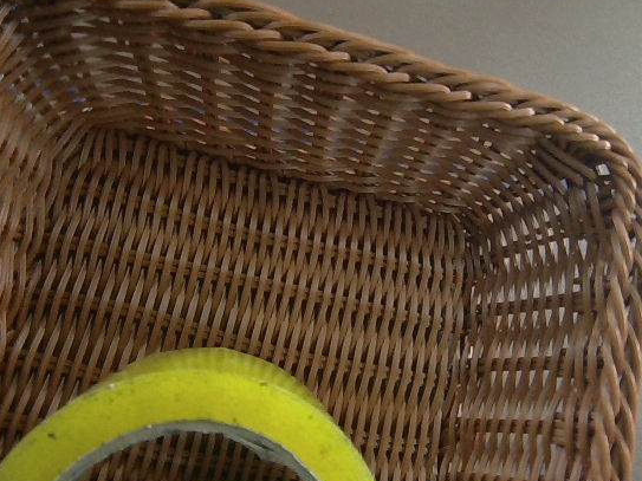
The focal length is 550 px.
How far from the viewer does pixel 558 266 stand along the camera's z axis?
210 mm

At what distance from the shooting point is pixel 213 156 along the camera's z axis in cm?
22.9

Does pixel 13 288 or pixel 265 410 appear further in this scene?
pixel 13 288

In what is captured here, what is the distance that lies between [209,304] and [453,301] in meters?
0.103

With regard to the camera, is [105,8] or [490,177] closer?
[105,8]

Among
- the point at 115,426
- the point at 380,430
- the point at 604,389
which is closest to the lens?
the point at 115,426

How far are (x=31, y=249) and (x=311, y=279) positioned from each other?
0.351 feet

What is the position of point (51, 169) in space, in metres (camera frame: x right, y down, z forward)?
(-0.103, -0.027, 0.212)

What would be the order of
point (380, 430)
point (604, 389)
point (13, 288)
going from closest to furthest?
point (604, 389) < point (13, 288) < point (380, 430)

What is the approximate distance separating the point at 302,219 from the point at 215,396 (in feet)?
0.382

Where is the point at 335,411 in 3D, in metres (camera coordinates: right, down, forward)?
(0.006, 0.068, 0.218)

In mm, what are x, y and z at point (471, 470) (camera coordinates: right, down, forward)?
(57, 88, 207)

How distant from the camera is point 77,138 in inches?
8.54

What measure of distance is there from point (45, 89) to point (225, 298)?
0.101 m

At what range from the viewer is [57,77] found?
0.199 meters

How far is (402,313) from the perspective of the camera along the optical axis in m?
0.229

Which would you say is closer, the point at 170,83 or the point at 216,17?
the point at 216,17

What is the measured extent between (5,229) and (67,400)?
0.065 m

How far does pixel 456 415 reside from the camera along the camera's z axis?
223 mm

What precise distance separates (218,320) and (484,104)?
0.127 meters

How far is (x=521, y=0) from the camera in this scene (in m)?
0.291

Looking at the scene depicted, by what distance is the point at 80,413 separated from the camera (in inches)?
4.79

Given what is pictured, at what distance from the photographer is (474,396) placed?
0.219 meters
